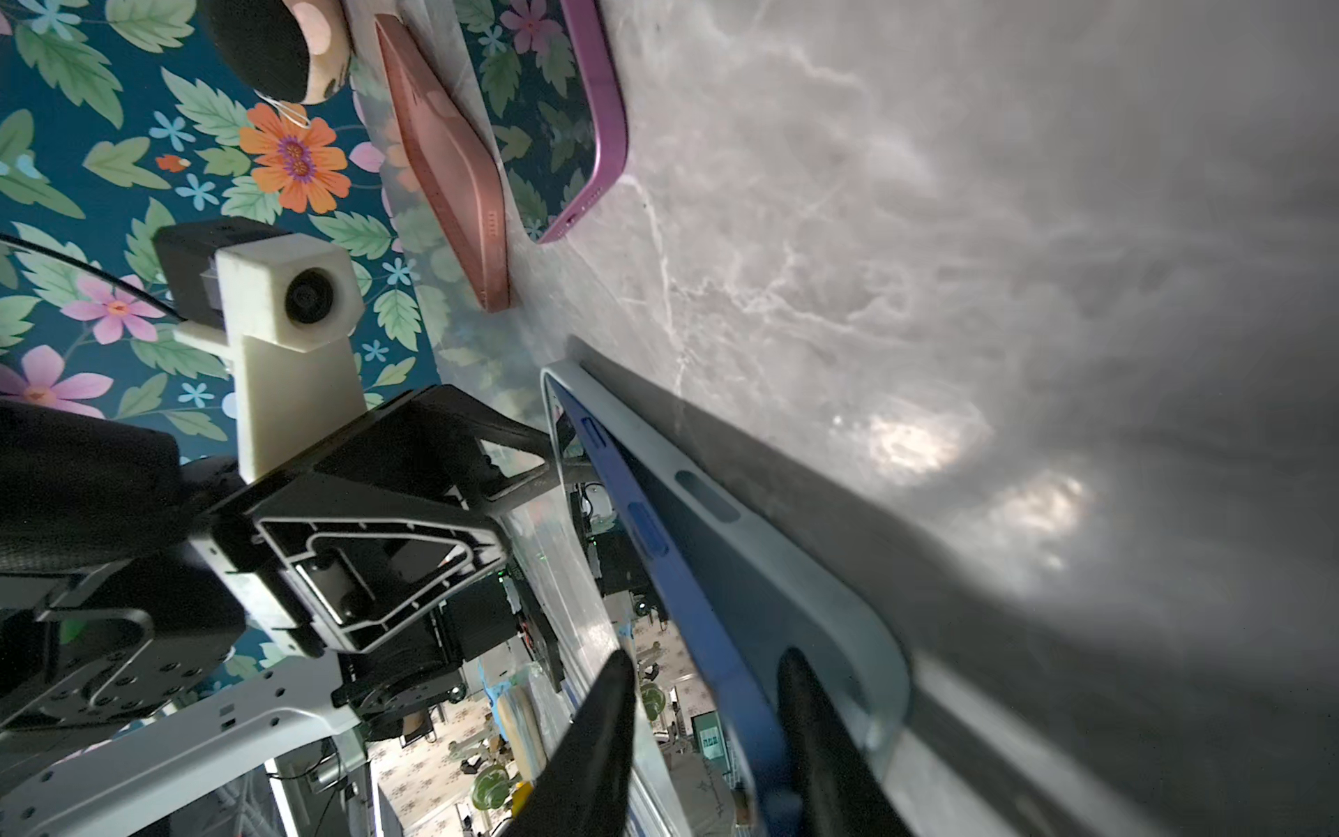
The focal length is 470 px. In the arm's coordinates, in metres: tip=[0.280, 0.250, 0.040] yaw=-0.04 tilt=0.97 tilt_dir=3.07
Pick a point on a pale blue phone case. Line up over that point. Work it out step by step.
Pale blue phone case: pixel (855, 623)
Going straight down, the gripper lands at: (786, 609)
Gap right in the image ≈ 0.020 m
Gap up in the image ≈ 0.019 m (measured parallel to the ground, though from here the point appears below the landing spot)
Image right, in the arm's axes = (cos(yaw), sin(yaw)) = (cos(-0.04), sin(-0.04)) = (0.999, -0.040)
Image up, in the arm's axes = (-sin(yaw), cos(yaw)) = (0.040, 0.999)
Move = gap right * image right + gap up * image up = 0.020 * (0.999, -0.040) + 0.019 * (0.040, 0.999) = (0.021, 0.018) m
Target = tip + move = (0.280, 0.250) + (0.021, 0.018) = (0.301, 0.268) m
Distance to move = sqrt(0.021^2 + 0.018^2) = 0.028 m
Lined up before the move (within 0.02 m)? 0.028 >= 0.02, so no
